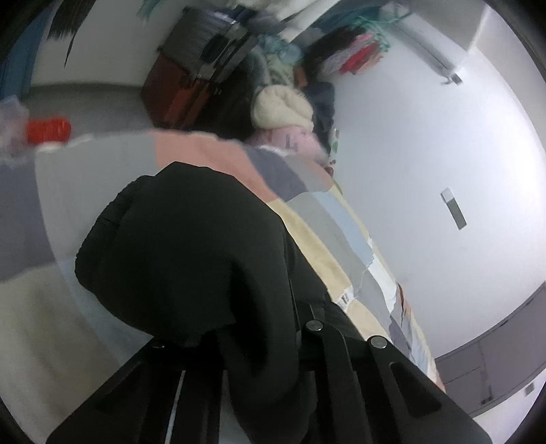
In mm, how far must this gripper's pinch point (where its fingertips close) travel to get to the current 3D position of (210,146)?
304

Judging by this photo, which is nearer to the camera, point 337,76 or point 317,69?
point 317,69

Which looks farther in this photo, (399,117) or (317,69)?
(399,117)

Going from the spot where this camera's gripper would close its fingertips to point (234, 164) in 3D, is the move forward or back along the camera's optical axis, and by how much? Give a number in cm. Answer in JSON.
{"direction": "forward", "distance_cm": 24.1}

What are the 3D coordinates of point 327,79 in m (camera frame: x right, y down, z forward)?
(0.489, -1.254, 1.380)

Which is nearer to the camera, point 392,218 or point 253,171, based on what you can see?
point 253,171

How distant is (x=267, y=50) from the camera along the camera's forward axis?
1067 millimetres

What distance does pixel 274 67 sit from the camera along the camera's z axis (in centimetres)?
110.6

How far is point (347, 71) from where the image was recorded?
1.00 meters

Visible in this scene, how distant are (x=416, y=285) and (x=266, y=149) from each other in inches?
67.48

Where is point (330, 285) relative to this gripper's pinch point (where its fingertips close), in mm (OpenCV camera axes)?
(115, 69, 240)

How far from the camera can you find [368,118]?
4.402 ft

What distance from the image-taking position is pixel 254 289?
7.2 cm

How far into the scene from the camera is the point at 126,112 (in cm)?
102.4

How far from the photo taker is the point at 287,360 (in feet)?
0.21

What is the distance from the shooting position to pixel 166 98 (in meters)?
1.02

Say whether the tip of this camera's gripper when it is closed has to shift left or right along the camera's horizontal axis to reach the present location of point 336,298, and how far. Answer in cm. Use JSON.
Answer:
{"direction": "right", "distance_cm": 12.6}

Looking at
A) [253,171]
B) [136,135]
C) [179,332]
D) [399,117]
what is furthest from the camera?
[399,117]

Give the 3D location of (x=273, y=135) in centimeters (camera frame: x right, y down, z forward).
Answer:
(2.9, -61.0, 127.8)

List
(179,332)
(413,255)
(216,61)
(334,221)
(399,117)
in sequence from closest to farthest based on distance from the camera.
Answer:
(179,332) < (334,221) < (216,61) < (399,117) < (413,255)

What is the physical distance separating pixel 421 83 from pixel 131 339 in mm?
2012

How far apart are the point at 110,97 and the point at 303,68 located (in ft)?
4.72

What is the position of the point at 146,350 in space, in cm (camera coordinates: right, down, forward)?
(-4.7, 4.6, 6.1)

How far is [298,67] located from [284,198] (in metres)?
1.34

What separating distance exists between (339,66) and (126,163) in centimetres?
134.4

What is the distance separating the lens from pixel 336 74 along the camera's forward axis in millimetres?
1330

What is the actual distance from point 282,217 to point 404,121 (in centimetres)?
153.0
